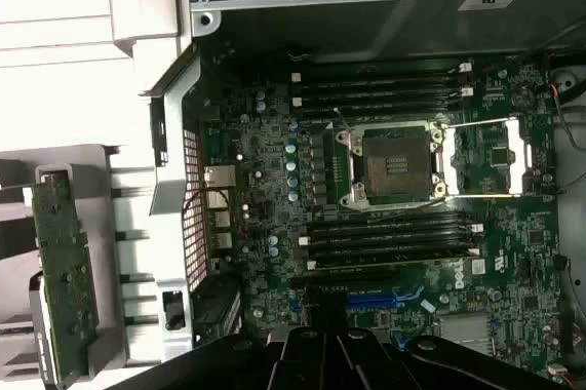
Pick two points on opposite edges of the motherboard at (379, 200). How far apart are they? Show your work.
Real span ≈ 23.7 cm
Edge pixels: (374, 63), (384, 334)
Apparent span = sqrt((384 - 374)^2 + (334 - 63)^2) = 271 px
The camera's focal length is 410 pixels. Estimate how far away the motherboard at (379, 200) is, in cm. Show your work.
Depth = focal length * real span / apparent span = 410 * 23.7 / 271 = 35.9 cm
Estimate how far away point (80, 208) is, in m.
0.364
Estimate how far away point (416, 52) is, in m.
0.338
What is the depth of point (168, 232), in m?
0.201
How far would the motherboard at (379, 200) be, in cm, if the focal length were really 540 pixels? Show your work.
Depth = focal length * real span / apparent span = 540 * 23.7 / 271 = 47.2 cm
